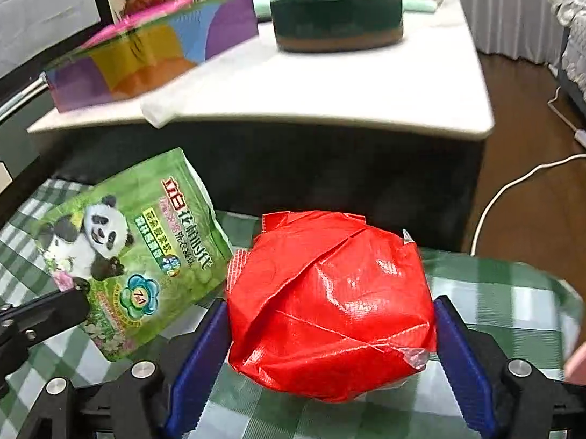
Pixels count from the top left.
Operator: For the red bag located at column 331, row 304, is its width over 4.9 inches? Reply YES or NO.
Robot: NO
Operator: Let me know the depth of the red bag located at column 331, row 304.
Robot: About 107 millimetres from the camera.
